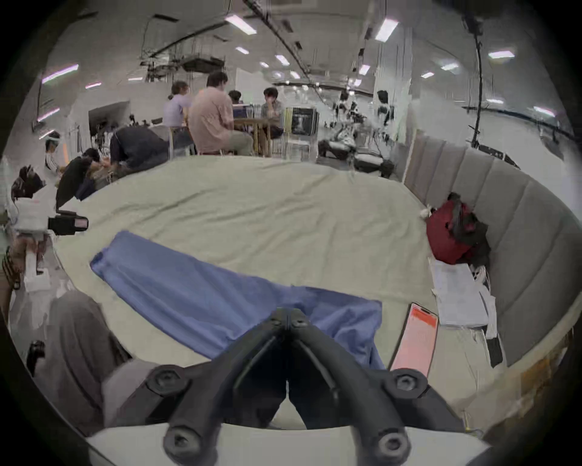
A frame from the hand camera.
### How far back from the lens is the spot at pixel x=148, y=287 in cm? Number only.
24.7

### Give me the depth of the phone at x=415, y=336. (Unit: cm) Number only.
21.6

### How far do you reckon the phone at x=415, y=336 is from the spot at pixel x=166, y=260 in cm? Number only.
51.5

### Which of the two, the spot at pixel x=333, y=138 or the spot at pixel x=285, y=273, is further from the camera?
spot at pixel x=333, y=138

